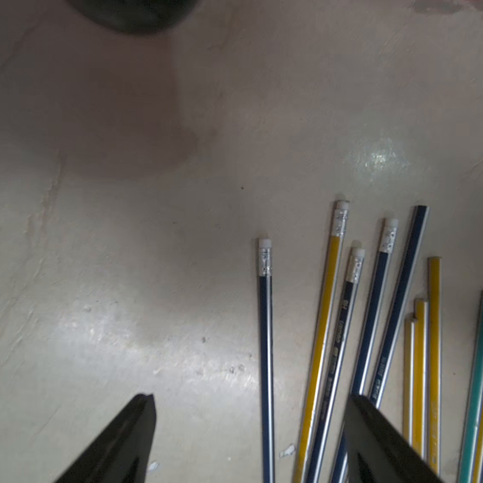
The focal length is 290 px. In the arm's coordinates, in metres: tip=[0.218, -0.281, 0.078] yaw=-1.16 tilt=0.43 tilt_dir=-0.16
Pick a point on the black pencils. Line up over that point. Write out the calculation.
Black pencils: pixel (266, 353)
Where the gripper would land: (227, 337)
Gap right in the image ≈ 0.022 m
Gap up in the image ≈ -0.011 m
Image right, in the arm's axes = (cos(yaw), sin(yaw)) = (cos(-1.16), sin(-1.16)) = (0.399, -0.917)
Image up, in the arm's axes = (-sin(yaw), cos(yaw)) = (0.917, 0.399)
Move = gap right · image right + gap up · image up = 0.022 · (0.399, -0.917) + (-0.011) · (0.917, 0.399) = (-0.001, -0.025) m
Goal = tip + move = (0.218, -0.281) + (-0.001, -0.025) = (0.217, -0.306) m
Length of the move = √((-0.001)² + (-0.025)²) = 0.025 m
Lined up before the move (within 0.02 m)? 0.025 ≥ 0.02, so no
